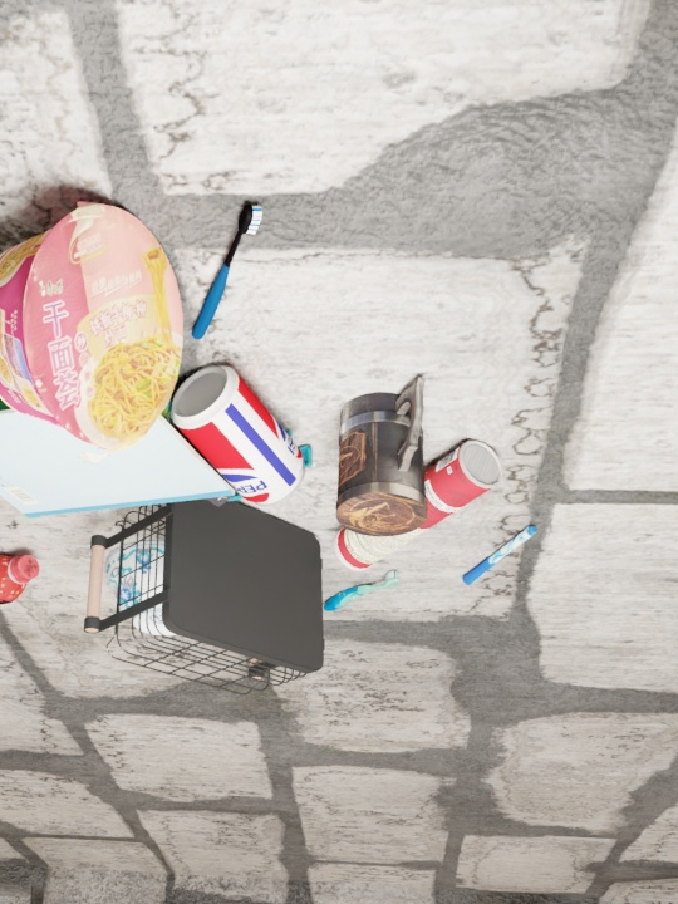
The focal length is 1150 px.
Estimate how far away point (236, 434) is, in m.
1.008
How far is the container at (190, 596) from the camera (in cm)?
123.9
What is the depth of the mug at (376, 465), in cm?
102.9
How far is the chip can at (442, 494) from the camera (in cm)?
116.6
